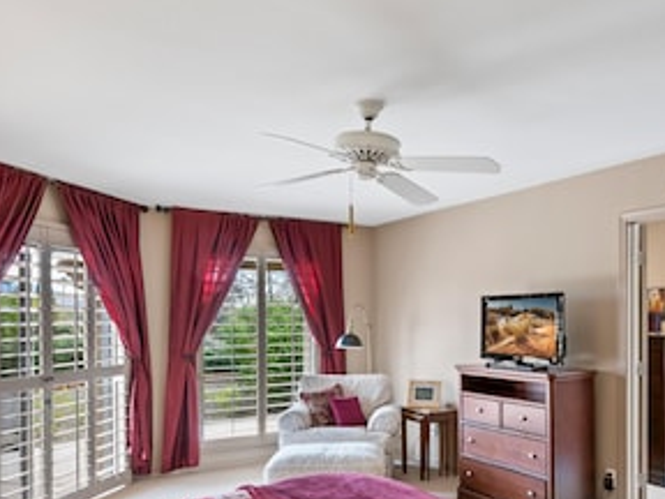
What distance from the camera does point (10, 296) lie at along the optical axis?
404 centimetres

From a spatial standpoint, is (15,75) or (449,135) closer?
(15,75)

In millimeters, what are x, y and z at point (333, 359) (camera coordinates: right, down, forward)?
(31, 1147, 6042)

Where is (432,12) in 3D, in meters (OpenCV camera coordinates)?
(0.35, -0.78, 2.12)

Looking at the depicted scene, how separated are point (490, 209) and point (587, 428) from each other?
1.95m

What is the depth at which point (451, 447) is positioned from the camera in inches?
208

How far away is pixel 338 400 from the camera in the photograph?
5.17 m

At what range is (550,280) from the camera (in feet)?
14.6

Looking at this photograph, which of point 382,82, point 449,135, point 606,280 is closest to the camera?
point 382,82

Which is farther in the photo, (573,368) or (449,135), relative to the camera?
(573,368)

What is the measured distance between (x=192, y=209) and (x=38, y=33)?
315cm

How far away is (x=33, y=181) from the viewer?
165 inches

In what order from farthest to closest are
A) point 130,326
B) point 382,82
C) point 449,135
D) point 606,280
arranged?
point 130,326
point 606,280
point 449,135
point 382,82

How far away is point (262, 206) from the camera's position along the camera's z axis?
5.37 meters

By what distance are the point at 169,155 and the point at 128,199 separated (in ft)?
4.63

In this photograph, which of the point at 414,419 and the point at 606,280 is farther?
the point at 414,419

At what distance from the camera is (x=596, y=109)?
2.99 meters

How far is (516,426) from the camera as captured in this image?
402cm

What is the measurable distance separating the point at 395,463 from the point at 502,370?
1916 millimetres

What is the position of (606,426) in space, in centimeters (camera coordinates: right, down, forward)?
(190, 123, 393)

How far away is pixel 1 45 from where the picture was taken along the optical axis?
7.93 feet

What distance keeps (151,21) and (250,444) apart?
438cm

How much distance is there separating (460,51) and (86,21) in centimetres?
135
